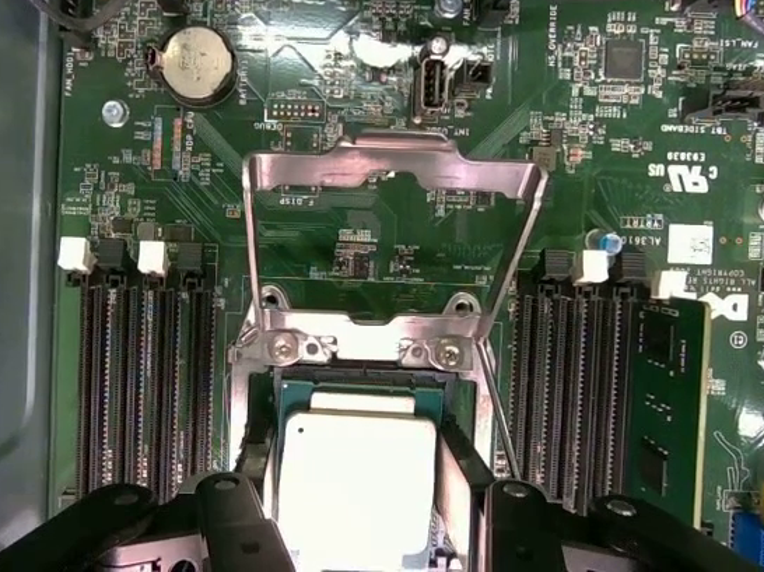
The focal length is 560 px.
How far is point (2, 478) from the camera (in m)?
0.141
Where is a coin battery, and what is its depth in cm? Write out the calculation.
Position in the image: (197, 60)
Endpoints: (169, 32), (224, 97)
Span in pixels = √((224 − 169)² + (97 − 32)²) = 85 px
Real span ≈ 2.3 cm
Distance from the camera = focal length × real span / span in pixels = 560 × 2.3 / 85 = 15.2 cm
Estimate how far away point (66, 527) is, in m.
0.089
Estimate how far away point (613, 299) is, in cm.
15.0
